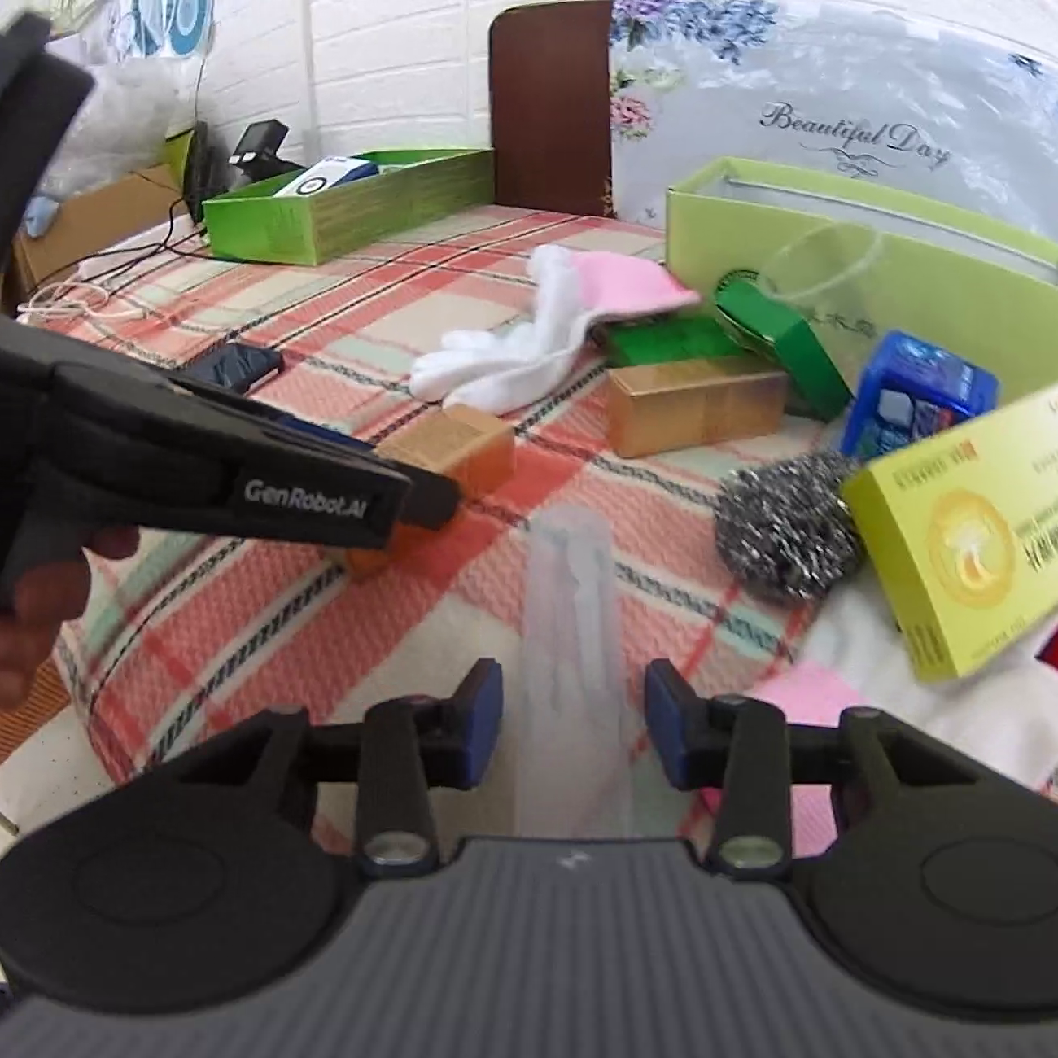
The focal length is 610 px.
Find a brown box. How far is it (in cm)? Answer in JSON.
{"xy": [691, 402], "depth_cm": 24.3}
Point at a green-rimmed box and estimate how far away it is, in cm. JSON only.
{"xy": [252, 225], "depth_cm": 48.5}
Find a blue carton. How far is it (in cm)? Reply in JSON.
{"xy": [917, 391], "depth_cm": 19.7}
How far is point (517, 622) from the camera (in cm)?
18.2
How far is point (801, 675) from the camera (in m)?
0.159
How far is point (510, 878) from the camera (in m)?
0.053
